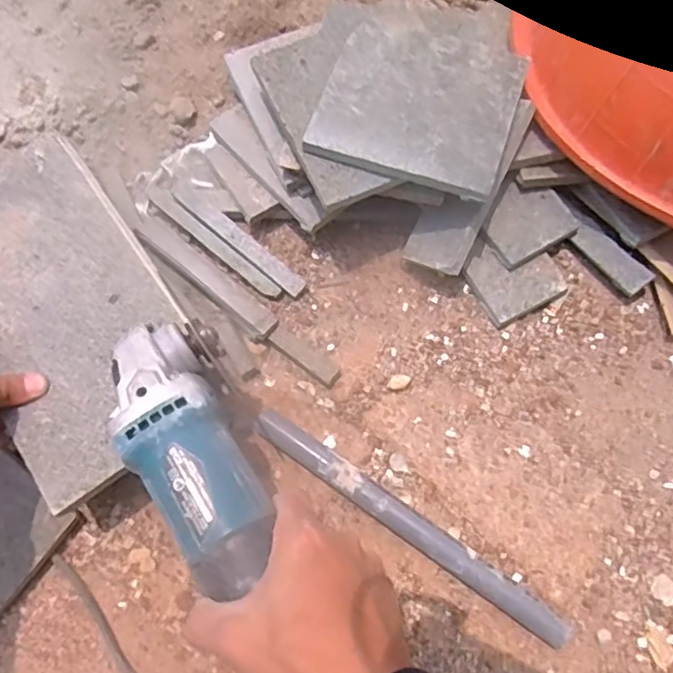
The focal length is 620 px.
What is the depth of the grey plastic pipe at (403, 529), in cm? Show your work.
Opposite edges: (257, 415), (568, 642)
True size ≈ 29.1 cm
Apparent size = √((568 − 257)² + (642 − 415)²) = 385 px
Depth = focal length × true size / apparent size = 620 × 29.1 / 385 = 46.9 cm
